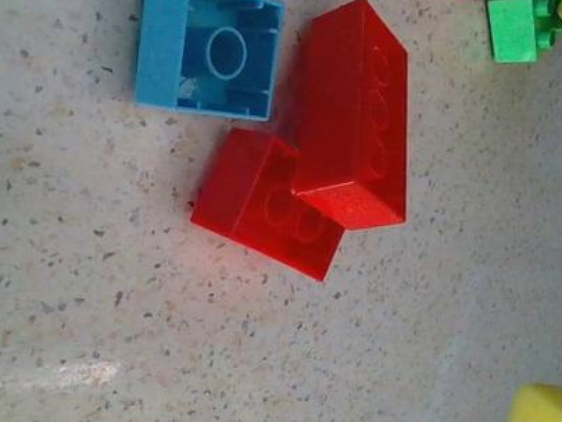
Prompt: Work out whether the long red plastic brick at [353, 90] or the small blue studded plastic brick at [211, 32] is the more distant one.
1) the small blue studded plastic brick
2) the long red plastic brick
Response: 2) the long red plastic brick

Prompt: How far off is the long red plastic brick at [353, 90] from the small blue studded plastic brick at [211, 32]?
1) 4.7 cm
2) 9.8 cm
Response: 1) 4.7 cm

